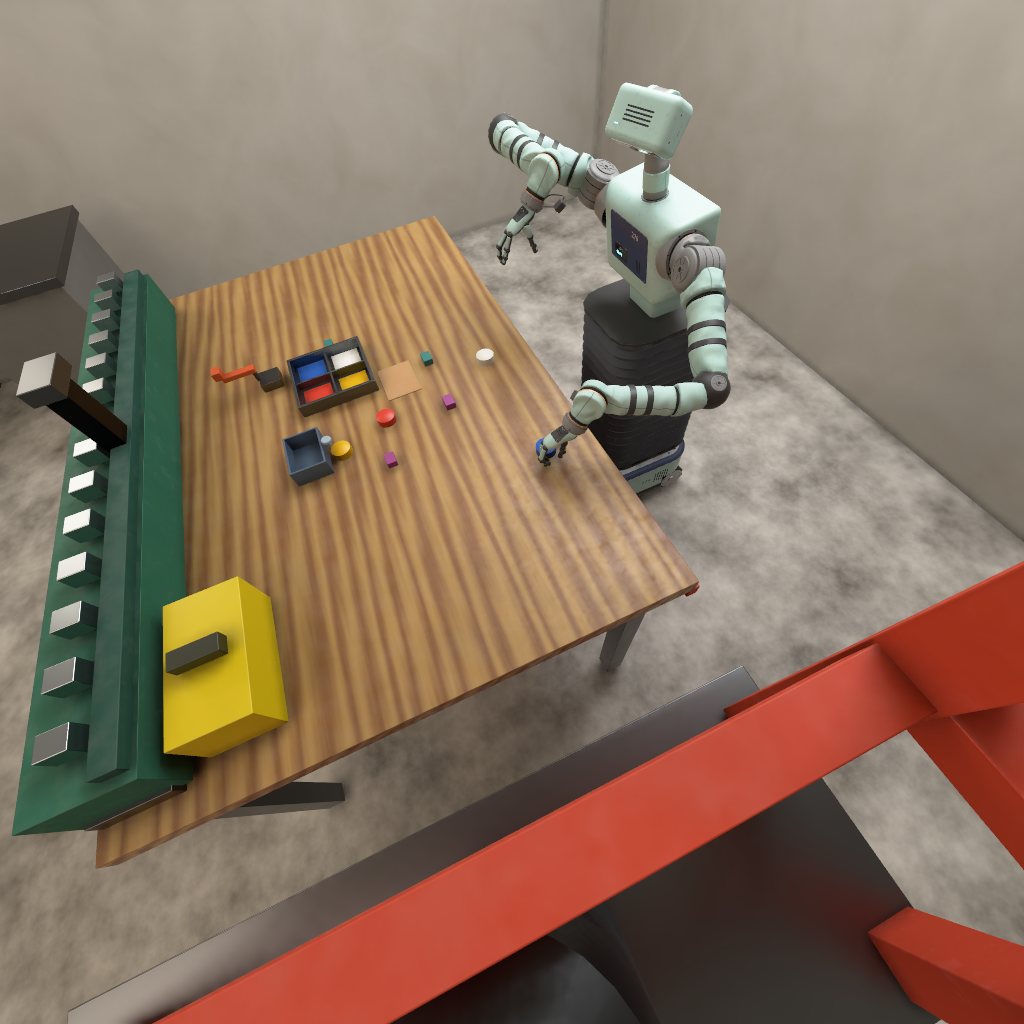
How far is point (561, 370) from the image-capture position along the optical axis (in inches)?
102.96

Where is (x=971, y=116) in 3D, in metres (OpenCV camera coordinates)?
(1.530, -1.317, 1.505)

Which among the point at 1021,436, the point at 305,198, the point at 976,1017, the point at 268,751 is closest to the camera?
the point at 976,1017

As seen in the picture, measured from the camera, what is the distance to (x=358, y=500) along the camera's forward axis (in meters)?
1.211

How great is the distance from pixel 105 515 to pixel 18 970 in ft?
5.266

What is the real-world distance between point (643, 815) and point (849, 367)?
2644 mm

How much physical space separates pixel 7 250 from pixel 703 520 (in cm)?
343.1

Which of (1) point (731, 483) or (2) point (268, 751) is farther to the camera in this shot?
(1) point (731, 483)

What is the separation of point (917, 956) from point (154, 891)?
6.795ft

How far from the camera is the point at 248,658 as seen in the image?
88.3cm

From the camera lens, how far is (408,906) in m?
0.324

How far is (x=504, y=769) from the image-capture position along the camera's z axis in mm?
1596

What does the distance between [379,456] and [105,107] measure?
2.751m

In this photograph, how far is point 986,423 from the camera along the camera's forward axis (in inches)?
70.99

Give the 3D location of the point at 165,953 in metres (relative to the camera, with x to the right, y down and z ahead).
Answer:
(-1.089, 1.387, 1.419)

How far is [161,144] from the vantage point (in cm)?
248.6

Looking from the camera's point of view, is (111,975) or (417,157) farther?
(417,157)

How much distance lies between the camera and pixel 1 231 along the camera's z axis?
7.232 feet

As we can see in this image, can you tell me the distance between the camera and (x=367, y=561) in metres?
1.112

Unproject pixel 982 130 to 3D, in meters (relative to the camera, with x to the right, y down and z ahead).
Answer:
(1.556, -1.261, 1.494)

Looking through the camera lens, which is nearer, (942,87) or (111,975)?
(111,975)

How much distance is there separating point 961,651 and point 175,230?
3.904m

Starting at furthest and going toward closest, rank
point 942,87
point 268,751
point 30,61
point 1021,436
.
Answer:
1. point 30,61
2. point 1021,436
3. point 942,87
4. point 268,751
